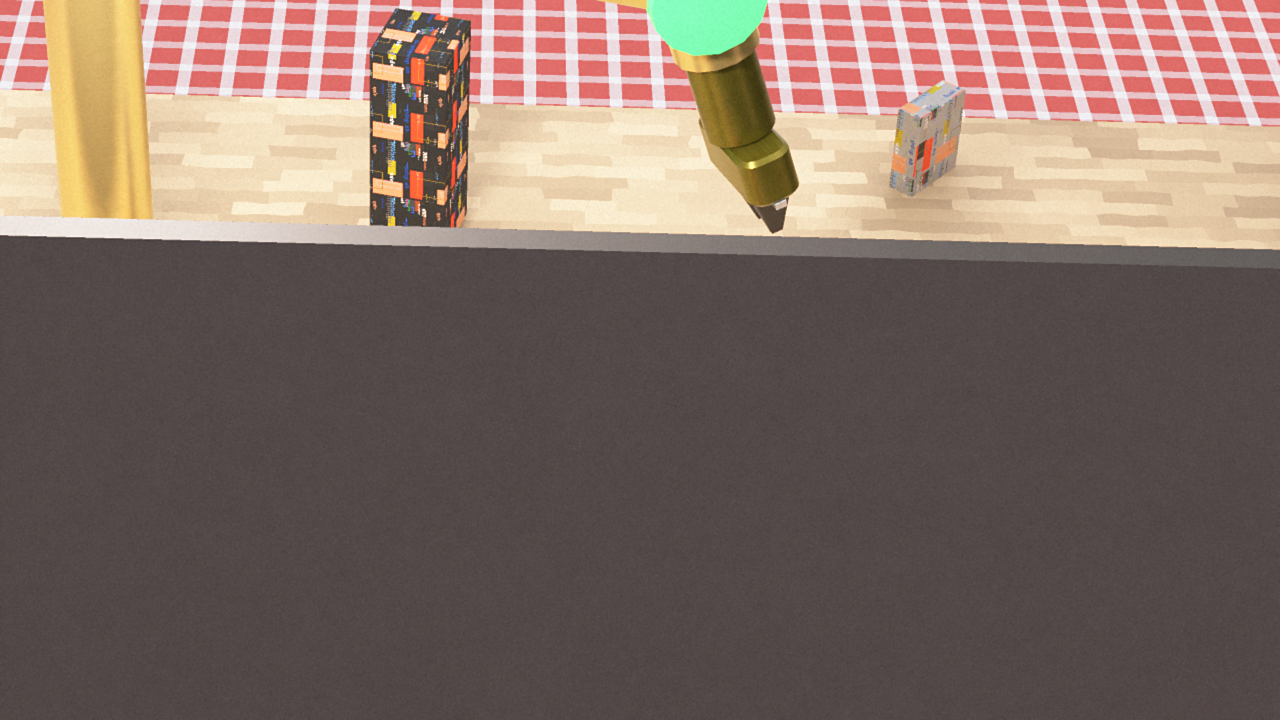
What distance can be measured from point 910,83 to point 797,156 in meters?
1.335

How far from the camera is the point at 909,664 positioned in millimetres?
1944

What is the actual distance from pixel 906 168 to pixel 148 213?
77.0 centimetres

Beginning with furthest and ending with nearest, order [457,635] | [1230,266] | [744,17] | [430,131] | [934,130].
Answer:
[934,130] > [430,131] > [744,17] > [457,635] > [1230,266]

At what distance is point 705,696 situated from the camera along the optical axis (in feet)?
6.415

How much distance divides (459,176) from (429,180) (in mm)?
56

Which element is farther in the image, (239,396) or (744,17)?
(744,17)

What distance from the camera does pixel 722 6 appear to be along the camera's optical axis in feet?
7.481

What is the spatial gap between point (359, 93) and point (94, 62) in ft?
5.995

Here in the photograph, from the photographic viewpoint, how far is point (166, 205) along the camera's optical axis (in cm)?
266.6

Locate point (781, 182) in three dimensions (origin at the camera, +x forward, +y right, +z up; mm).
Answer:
(2366, 113, 141)

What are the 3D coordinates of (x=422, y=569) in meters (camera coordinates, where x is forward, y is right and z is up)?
(1.882, -0.138, -0.133)

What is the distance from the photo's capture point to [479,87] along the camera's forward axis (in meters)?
4.021

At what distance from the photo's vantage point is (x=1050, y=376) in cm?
180.6

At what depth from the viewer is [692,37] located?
2.291 metres

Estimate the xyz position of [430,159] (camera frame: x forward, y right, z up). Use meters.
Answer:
(2.563, -0.181, 0.173)

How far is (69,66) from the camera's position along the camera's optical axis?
2.176 metres

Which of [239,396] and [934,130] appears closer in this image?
[239,396]

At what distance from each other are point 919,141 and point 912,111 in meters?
0.028

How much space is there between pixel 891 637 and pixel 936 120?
888 millimetres

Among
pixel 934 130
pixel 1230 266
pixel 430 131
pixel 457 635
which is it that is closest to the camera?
pixel 1230 266

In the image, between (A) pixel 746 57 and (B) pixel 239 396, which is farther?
(A) pixel 746 57

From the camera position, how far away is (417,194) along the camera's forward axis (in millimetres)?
2587
